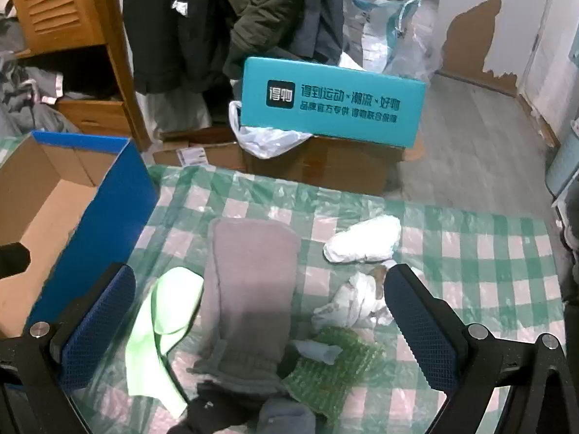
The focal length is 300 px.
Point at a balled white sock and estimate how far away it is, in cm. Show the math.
Pixel: (365, 242)
Edge pixels: (358, 222), (367, 263)
Size in the image = sqrt((367 - 358)**2 + (263 - 222)**2) = 42 px
Actual size ~ 4.8 cm
Distance from the camera = focal length * actual size / size in the image = 300 * 4.8 / 42 = 34.3 cm
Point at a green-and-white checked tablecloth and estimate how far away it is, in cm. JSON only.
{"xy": [492, 257], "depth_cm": 31.4}
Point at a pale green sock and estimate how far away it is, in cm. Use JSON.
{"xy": [158, 335], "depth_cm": 26.4}
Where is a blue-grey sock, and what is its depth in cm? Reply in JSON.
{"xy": [287, 428], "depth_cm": 19.3}
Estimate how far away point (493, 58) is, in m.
1.180
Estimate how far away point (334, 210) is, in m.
0.378
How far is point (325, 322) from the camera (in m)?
0.268
